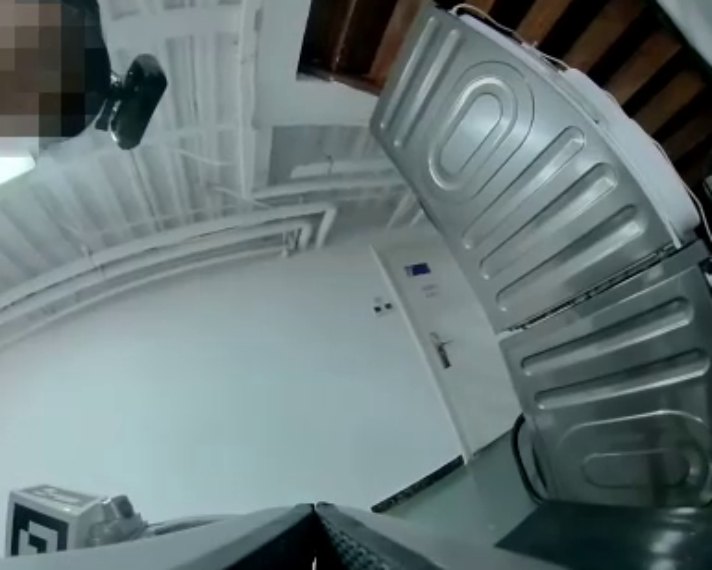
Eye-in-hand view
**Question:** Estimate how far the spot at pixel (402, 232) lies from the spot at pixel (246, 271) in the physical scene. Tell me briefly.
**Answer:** 1.57 m

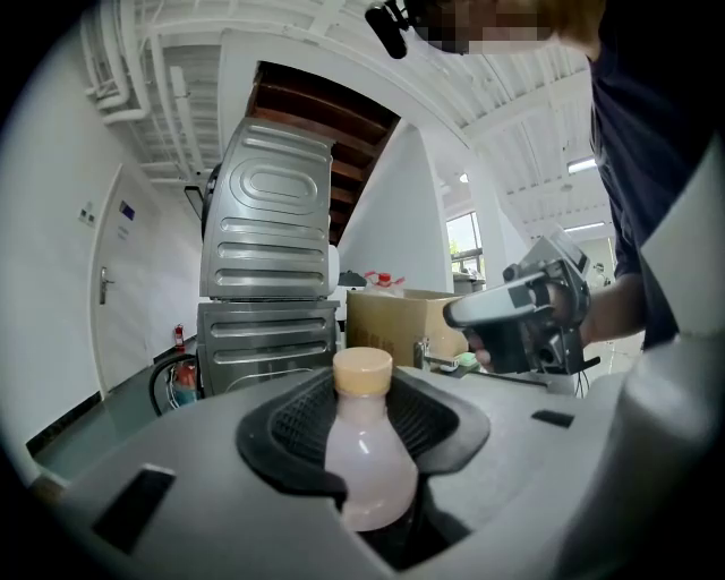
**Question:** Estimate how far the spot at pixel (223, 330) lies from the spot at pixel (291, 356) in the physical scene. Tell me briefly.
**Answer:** 0.26 m

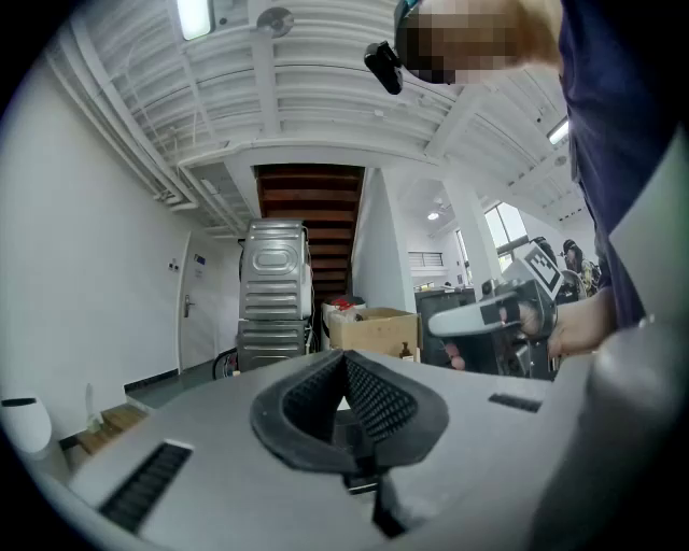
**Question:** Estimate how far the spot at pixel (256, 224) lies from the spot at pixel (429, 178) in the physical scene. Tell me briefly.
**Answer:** 1.98 m

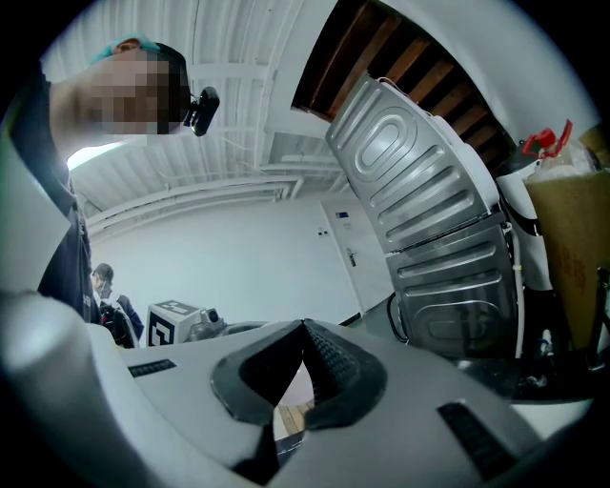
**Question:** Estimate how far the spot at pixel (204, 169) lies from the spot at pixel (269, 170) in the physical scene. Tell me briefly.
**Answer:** 0.86 m

